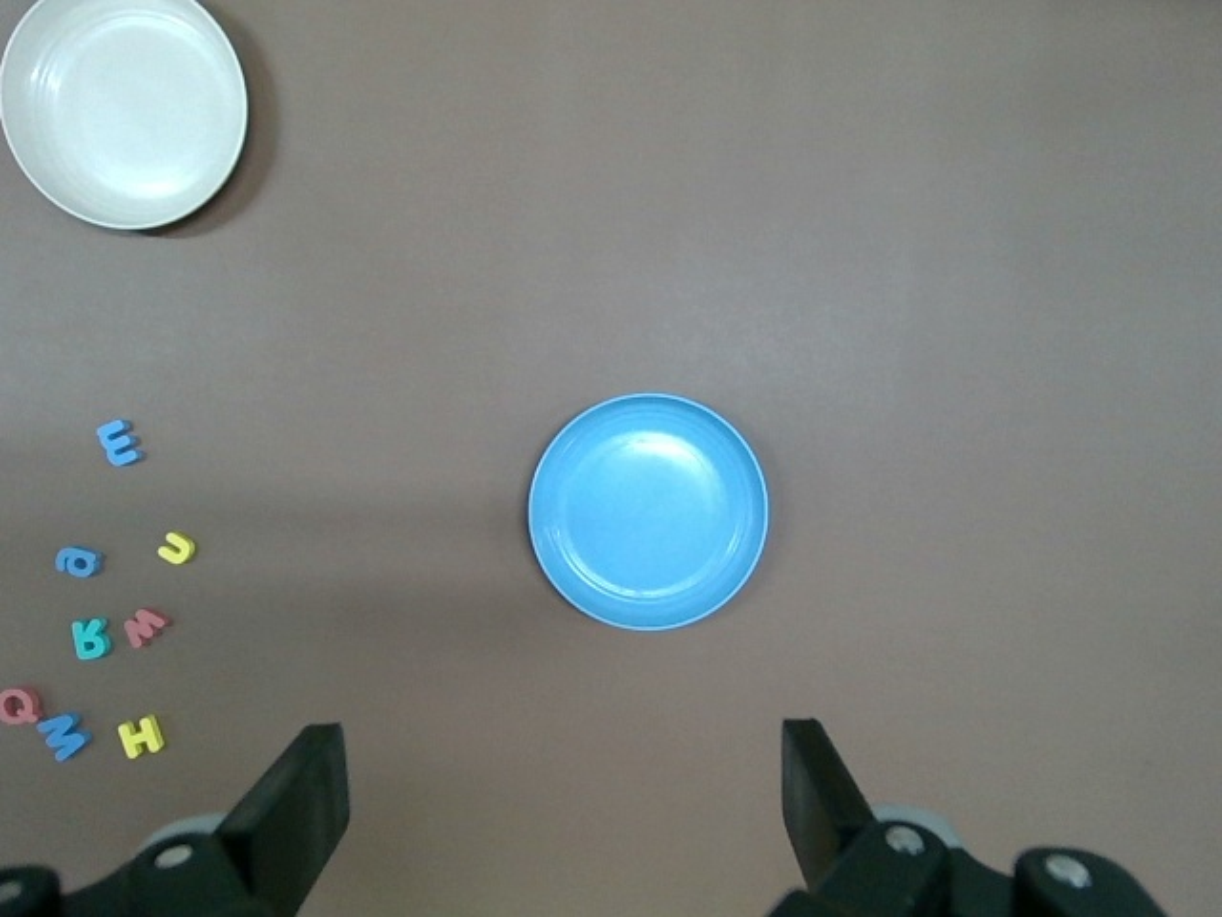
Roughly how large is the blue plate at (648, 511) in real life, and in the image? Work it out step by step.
Actual size ≈ 19.8 cm
Edge pixels: (527, 511), (768, 511)
Size in pixels = 768 - 527 = 241 px
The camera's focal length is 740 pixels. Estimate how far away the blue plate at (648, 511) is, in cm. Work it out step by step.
Distance from the camera = focal length · actual size / size in pixels = 740 · 19.8 / 241 = 60.8 cm
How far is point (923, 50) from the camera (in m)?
0.599
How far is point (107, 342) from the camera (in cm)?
62.5
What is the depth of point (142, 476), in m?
0.633
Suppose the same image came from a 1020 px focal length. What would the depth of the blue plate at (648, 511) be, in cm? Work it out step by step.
Distance from the camera = focal length · actual size / size in pixels = 1020 · 19.8 / 241 = 83.8 cm
